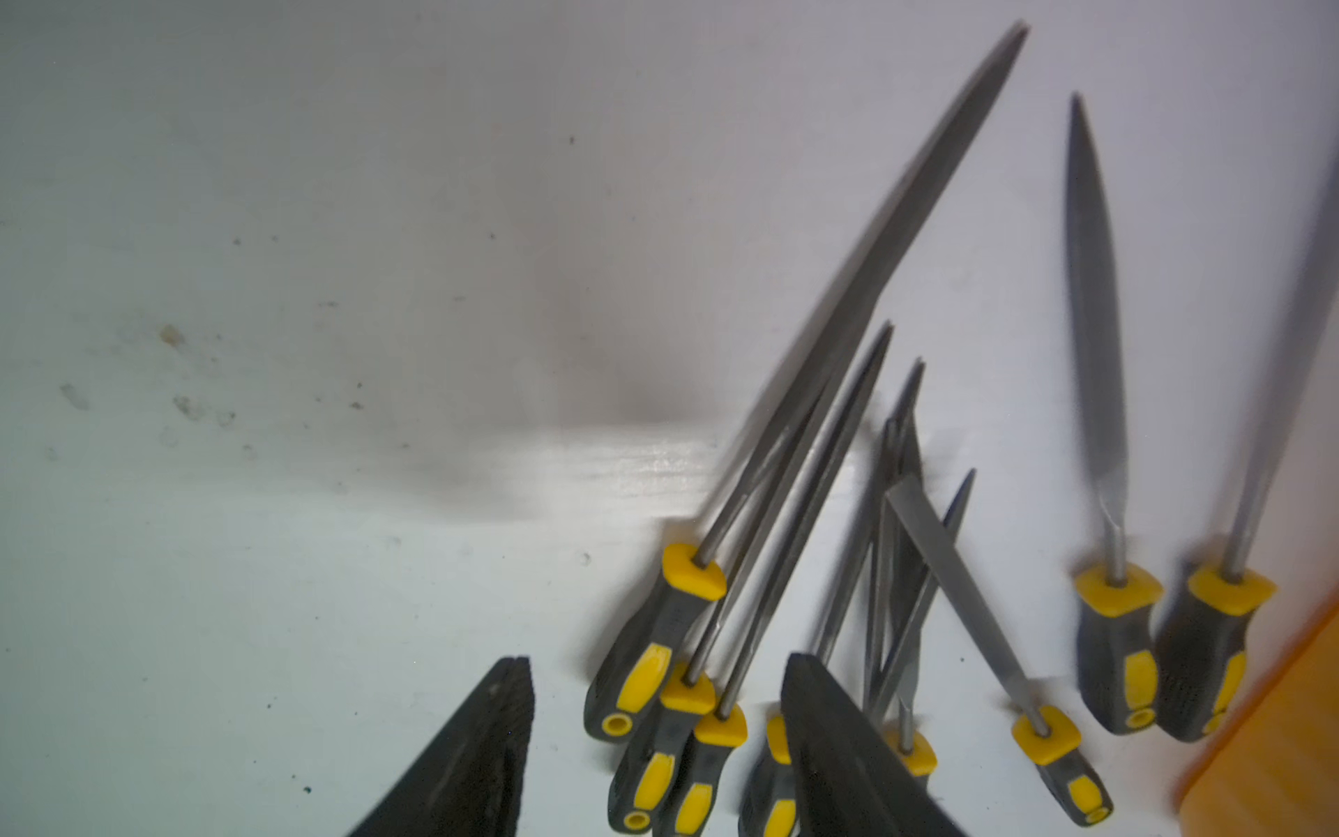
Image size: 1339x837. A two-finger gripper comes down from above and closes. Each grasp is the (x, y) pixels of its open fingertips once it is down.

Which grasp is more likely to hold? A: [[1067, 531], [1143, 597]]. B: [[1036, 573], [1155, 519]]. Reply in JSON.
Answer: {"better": "B", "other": "slips"}

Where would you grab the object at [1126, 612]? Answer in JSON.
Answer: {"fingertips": [[1043, 604], [1172, 562]]}

